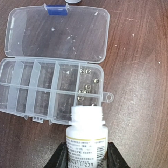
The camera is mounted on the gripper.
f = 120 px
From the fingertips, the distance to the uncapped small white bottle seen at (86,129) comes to 0.03 metres.
